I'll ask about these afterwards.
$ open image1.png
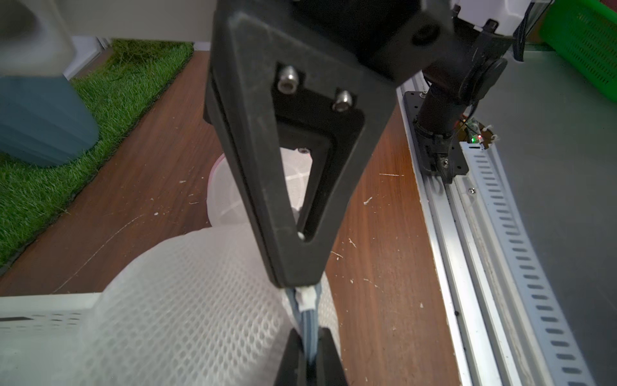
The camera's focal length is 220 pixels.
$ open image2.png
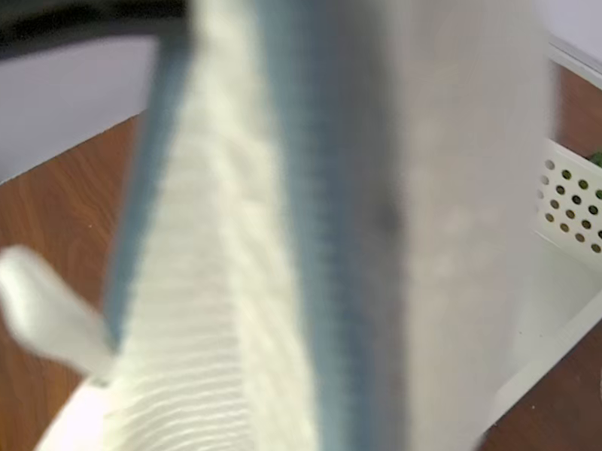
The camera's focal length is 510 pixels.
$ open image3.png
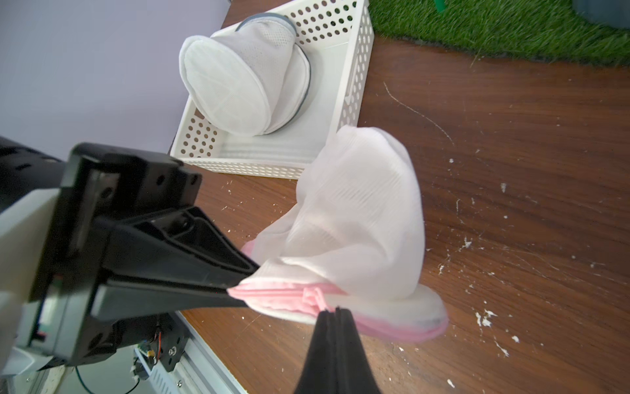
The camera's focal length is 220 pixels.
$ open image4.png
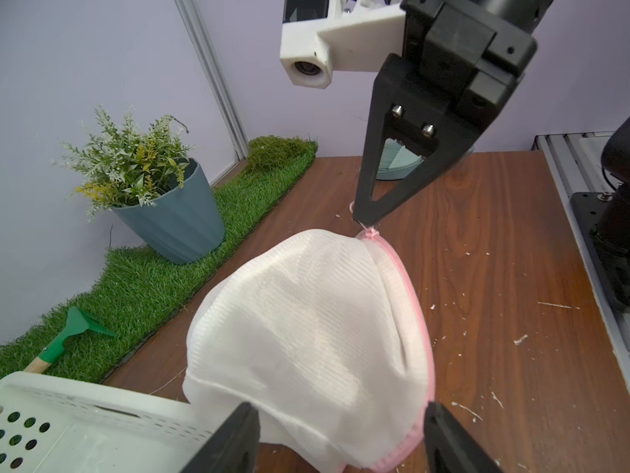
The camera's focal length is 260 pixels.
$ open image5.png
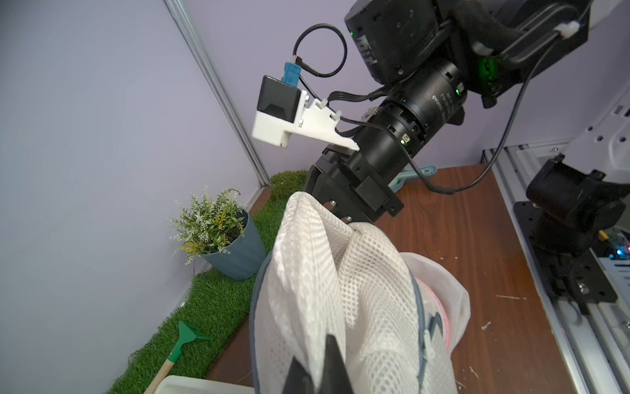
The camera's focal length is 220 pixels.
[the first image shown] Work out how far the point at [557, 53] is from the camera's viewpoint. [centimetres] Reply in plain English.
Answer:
The depth is 53.1 cm.
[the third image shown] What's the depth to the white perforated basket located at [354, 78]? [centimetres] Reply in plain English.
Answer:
31.3 cm, roughly.
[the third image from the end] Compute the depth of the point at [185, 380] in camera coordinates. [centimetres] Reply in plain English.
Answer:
I'd estimate 37.3 cm.
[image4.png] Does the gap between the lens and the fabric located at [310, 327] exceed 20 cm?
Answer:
nope
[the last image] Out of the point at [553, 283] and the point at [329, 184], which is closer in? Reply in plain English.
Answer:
The point at [329, 184], I think.
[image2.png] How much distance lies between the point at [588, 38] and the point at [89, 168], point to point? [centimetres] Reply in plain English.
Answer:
58.0 cm or so.
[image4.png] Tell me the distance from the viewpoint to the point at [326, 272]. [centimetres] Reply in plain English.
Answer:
Looks like 14.2 cm.
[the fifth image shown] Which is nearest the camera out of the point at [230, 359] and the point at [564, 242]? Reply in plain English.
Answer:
The point at [564, 242], it seems.
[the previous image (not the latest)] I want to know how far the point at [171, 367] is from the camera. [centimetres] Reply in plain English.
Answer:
Close to 32.9 cm.
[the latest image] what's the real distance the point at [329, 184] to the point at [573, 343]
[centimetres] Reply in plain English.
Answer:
Roughly 39.0 cm in a straight line.
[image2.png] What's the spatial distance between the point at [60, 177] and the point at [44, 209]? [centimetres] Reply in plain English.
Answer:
I get 4.8 cm.
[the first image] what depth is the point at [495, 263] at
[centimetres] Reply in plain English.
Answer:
That's 27.2 cm.
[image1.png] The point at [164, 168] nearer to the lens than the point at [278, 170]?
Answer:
nope
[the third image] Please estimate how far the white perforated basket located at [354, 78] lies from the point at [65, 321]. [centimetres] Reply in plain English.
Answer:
Around 34.1 cm, point to point.
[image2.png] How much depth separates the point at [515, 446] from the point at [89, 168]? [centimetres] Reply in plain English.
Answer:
25.9 cm, approximately.
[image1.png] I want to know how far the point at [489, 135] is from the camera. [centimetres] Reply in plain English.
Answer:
It's about 38.1 cm away.
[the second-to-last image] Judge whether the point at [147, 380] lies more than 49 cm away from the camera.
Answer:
nope
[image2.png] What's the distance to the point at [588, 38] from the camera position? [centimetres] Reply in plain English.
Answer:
58.9 cm from the camera.
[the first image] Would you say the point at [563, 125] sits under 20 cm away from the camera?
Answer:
nope
